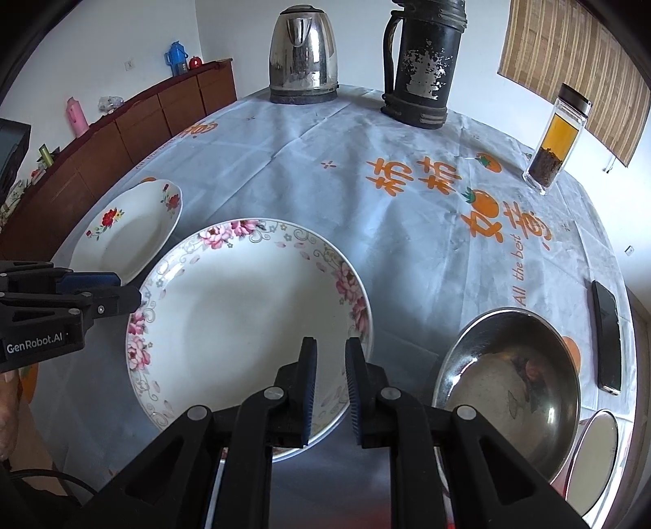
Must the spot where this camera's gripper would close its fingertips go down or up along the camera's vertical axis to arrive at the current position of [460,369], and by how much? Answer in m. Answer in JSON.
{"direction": "down", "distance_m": 0.018}

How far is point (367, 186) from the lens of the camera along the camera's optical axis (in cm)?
27.4

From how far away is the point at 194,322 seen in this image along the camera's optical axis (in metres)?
0.179

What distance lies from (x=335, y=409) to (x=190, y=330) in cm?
12.9

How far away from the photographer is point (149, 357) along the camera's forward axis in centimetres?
14.5

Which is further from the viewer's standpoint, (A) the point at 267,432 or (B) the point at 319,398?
(B) the point at 319,398

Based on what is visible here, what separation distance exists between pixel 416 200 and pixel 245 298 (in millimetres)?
213

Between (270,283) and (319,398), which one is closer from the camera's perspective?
(319,398)

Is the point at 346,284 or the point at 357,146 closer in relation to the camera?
the point at 346,284

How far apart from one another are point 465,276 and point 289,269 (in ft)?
0.532

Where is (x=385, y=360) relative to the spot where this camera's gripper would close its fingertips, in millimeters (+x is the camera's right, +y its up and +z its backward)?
(41, -22, -43)

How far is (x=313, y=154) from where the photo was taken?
314mm

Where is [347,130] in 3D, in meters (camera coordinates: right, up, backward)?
(0.032, 0.248, -0.361)

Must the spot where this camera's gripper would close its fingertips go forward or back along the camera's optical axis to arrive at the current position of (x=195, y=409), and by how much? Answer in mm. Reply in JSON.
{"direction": "back", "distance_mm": 68}

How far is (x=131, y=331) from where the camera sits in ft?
0.455

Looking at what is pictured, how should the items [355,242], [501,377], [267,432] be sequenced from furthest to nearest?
[355,242], [501,377], [267,432]

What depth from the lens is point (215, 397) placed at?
0.491ft

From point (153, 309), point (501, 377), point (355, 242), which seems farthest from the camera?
point (355, 242)

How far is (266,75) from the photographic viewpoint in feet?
5.168

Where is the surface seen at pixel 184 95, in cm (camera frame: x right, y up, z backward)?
(-116.0, 149.8, -135.3)

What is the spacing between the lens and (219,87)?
1610 mm

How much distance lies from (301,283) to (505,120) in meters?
1.808

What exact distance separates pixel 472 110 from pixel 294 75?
4.709 feet

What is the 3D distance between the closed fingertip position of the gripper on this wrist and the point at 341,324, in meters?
0.035

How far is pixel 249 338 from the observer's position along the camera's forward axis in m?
0.174

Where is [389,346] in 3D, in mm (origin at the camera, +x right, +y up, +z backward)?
(46, -49, -178)

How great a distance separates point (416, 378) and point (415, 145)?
34.5 centimetres
